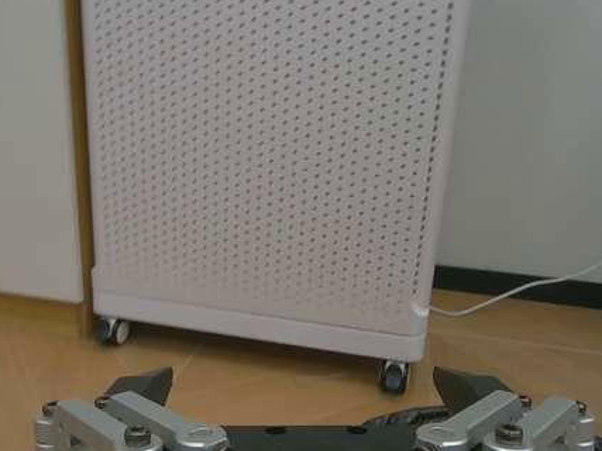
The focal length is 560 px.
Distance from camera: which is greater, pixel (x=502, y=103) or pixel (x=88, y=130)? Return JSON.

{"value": "pixel (x=502, y=103)"}

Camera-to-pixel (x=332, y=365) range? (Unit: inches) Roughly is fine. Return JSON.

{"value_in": 37}

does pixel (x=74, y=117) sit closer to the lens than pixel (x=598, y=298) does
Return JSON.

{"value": true}

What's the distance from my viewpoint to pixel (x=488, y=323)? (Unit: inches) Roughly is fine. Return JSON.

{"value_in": 45}

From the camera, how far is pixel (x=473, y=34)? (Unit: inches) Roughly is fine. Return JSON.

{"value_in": 46}

